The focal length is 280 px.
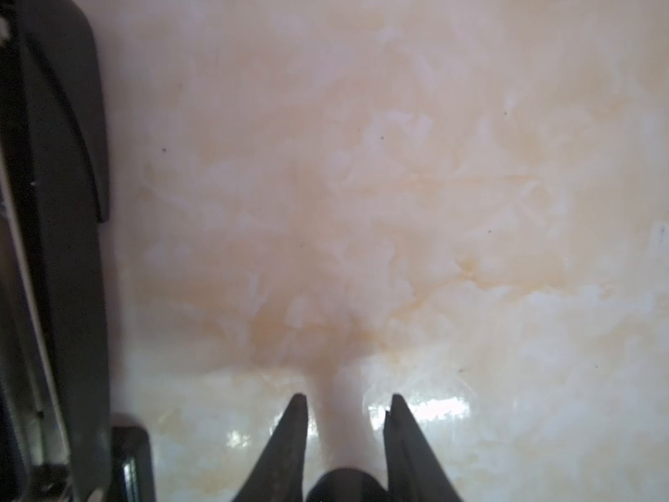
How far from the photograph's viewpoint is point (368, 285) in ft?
0.354

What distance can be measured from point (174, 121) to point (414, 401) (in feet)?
0.439

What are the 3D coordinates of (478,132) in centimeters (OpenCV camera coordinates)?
(5.4, -4.1, 10.2)

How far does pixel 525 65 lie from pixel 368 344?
11.4 centimetres

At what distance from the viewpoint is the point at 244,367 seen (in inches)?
4.33

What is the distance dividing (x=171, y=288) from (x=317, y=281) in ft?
0.172

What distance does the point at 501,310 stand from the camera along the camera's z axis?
4.43 inches

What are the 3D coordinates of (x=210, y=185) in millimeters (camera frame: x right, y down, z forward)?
(-43, -21, 100)

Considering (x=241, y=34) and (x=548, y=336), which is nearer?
(x=241, y=34)

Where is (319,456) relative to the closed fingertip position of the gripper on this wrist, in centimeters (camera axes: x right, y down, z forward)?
(-0.9, 2.9, 2.3)

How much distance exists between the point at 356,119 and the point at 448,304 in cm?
7.5

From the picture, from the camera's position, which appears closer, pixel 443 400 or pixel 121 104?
pixel 121 104

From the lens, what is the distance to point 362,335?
111 millimetres

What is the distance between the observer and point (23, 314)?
7.8 centimetres

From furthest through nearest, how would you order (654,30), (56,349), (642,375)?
(642,375), (654,30), (56,349)

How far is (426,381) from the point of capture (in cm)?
11.5

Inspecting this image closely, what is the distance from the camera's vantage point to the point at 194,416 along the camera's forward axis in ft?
0.367

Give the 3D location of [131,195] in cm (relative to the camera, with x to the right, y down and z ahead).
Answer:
(-6.9, -1.8, 10.0)

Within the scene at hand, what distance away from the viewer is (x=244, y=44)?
0.310 ft

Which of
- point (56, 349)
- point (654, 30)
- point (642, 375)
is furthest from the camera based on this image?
point (642, 375)

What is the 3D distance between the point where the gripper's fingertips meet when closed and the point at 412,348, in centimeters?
3.6

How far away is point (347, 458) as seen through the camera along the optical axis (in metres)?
0.118

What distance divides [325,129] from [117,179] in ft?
0.238

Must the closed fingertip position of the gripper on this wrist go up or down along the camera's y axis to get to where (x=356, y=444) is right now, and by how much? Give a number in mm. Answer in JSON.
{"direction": "down", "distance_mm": 25}

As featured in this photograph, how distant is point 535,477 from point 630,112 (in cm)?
15.1

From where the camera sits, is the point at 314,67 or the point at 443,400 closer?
the point at 314,67

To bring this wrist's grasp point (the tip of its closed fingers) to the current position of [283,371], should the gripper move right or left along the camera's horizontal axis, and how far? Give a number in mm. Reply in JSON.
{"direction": "left", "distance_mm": 23}
